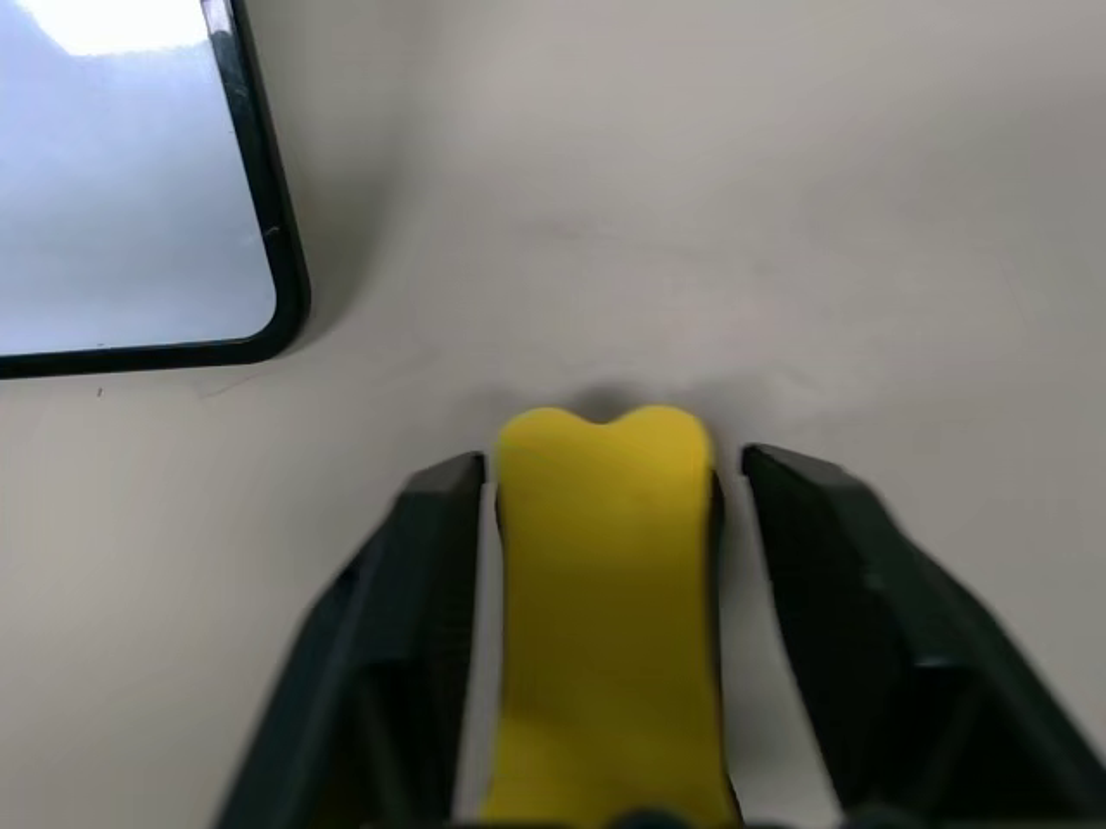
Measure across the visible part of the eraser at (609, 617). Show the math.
Actual size ~ 2.9 cm
Edges: (505, 617), (718, 617)
Size in the image = 718 - 505 = 213 px
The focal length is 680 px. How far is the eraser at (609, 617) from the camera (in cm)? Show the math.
Depth = focal length * actual size / size in the image = 680 * 2.9 / 213 = 9.3 cm
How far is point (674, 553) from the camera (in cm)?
9.2
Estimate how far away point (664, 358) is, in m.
0.12
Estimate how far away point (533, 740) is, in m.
0.09
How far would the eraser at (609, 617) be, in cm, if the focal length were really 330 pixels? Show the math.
Depth = focal length * actual size / size in the image = 330 * 2.9 / 213 = 4.5 cm
